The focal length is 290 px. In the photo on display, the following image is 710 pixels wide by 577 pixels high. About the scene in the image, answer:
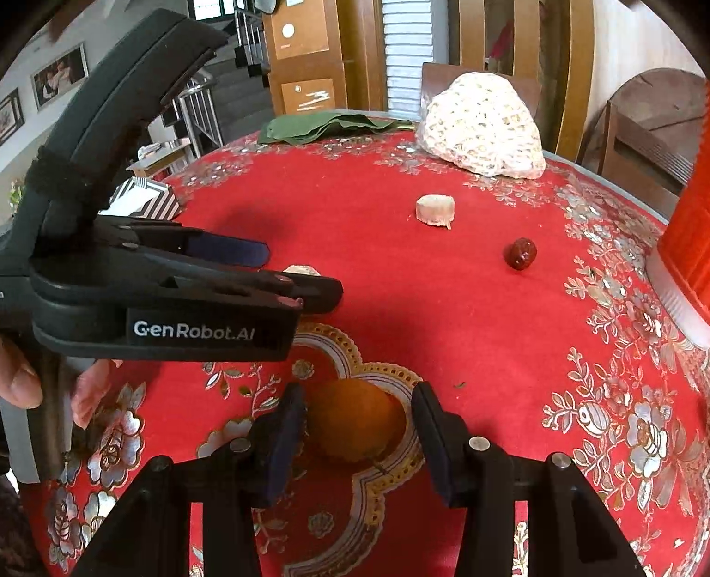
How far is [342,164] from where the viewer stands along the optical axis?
0.314m

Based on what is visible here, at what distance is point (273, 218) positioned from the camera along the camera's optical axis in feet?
0.788

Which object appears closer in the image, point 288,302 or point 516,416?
point 288,302

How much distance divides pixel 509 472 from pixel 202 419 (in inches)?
5.37

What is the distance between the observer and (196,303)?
6.4cm

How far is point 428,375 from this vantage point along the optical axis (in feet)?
0.426

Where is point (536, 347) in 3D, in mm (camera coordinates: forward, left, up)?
(134, -102, -31)

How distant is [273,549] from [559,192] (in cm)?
40.9

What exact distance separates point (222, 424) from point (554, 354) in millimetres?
181

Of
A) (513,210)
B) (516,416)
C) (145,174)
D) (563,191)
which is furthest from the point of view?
(145,174)

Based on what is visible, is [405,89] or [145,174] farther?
[145,174]

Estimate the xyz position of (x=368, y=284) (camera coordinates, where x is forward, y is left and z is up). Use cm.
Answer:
(17.5, -0.8, 0.3)

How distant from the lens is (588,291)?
0.524ft

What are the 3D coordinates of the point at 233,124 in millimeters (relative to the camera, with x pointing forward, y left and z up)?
(2045, 1045, 1472)

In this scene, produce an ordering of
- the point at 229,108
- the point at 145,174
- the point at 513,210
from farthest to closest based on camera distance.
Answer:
the point at 229,108, the point at 145,174, the point at 513,210

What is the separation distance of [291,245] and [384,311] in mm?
93

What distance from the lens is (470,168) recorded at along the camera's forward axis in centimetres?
28.4

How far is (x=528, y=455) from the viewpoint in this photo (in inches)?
3.74

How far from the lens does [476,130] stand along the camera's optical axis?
0.255 meters

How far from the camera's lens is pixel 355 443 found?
3.58 inches

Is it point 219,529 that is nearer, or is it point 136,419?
point 219,529

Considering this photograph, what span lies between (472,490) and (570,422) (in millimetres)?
89

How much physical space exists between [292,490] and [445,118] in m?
0.357
